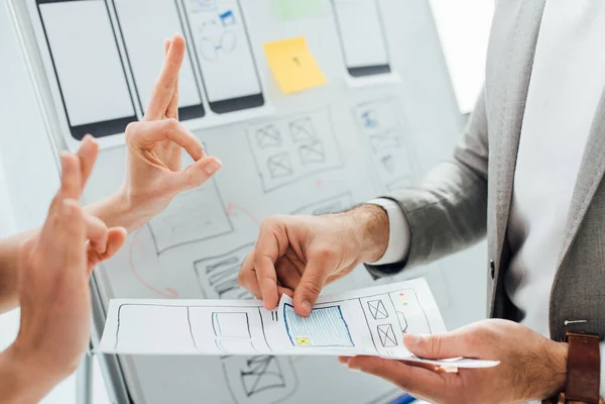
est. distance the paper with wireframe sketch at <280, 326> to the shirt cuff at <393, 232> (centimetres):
22.2
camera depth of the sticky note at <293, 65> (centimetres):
92.0
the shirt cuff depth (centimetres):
84.3
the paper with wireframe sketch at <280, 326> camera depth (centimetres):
66.6
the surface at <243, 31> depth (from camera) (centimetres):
89.3
